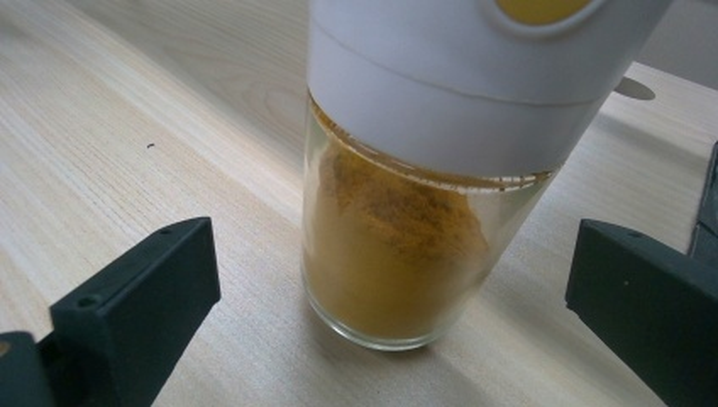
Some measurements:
point [61, 136] depth (from camera): 15.0 centimetres
measured distance point [61, 136] to point [212, 165]: 6.3 centimetres
point [703, 138] z distance from camera: 22.7 centimetres
point [317, 214] distance from lens: 8.5 centimetres
front-most of point [471, 345], point [212, 165]: point [471, 345]
depth at point [657, 117]: 23.7 centimetres
point [48, 178] observed depth: 13.4 centimetres
line length point [657, 117] to point [471, 345]: 22.5 centimetres
